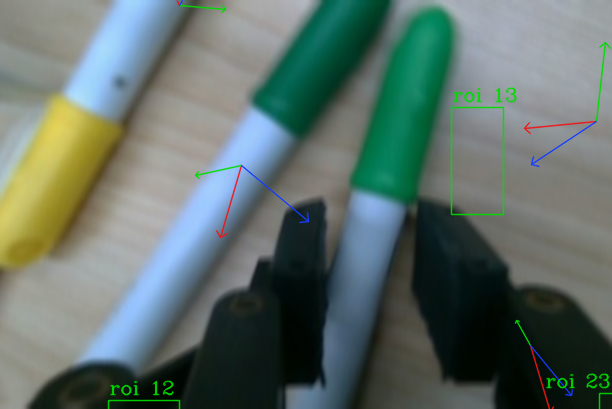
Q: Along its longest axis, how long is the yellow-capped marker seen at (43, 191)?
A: 4.6 cm
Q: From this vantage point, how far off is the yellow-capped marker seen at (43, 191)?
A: 10.6 cm
